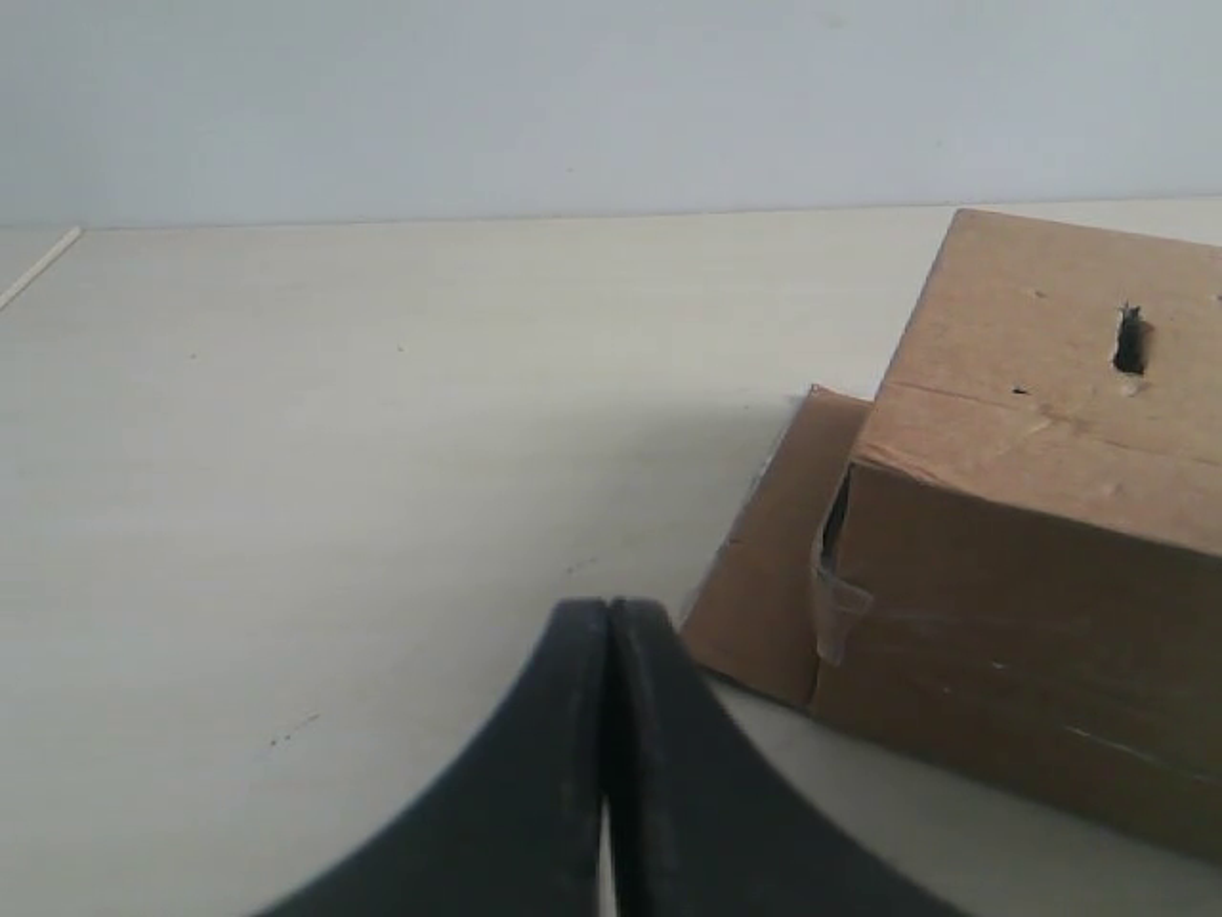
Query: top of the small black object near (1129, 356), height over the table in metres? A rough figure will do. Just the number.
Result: 0.11
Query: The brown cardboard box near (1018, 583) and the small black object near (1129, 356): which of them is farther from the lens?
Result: small black object
